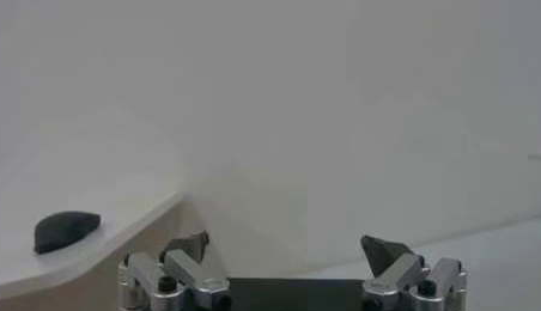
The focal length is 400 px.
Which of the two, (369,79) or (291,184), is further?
(291,184)

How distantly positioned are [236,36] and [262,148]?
189mm

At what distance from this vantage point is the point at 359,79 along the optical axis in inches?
24.90

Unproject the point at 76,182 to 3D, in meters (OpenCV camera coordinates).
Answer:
(-0.346, 0.047, 0.700)

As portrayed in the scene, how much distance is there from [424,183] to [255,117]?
30.4 centimetres

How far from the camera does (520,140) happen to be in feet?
2.090

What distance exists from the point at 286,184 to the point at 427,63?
0.303m

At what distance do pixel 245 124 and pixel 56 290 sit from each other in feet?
1.693

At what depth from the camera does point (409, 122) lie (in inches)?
25.29

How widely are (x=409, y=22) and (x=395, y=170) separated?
0.786 ft

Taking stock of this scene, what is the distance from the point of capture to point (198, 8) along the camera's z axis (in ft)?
2.037

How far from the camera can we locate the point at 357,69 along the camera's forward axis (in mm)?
629

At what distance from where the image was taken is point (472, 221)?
668 mm

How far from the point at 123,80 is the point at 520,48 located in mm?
640

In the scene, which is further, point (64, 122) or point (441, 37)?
point (64, 122)

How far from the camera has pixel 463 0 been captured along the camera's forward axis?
1.963 ft

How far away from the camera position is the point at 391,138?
0.650 meters

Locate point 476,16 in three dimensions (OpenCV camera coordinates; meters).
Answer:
(0.322, -0.217, 0.602)

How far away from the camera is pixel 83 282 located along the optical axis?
77.6 centimetres

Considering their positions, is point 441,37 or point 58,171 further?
point 58,171

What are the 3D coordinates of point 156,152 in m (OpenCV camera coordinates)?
(-0.197, -0.006, 0.680)
